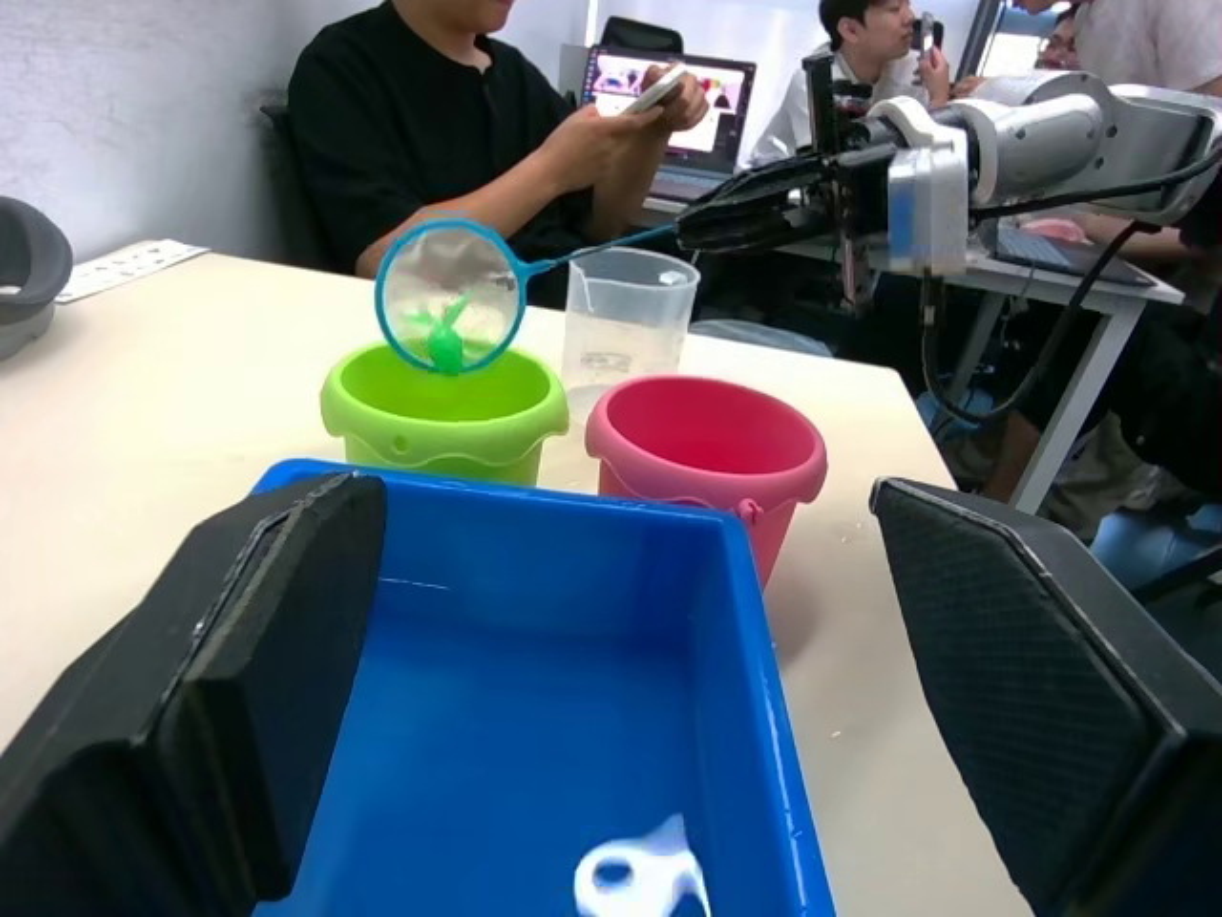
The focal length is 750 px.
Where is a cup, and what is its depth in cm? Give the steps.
Location: (627, 321)
Opposite edges: (565, 331), (683, 343)
Size in the image = √((683 - 565)² + (343 - 331)²) = 119 px
Real size ≈ 9.0 cm
Distance from the camera = focal length · real size / size in the image = 750 · 9.0 / 119 = 56.7 cm
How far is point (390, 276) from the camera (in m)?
0.370
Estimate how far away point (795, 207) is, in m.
0.362
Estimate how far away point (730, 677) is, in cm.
25.4
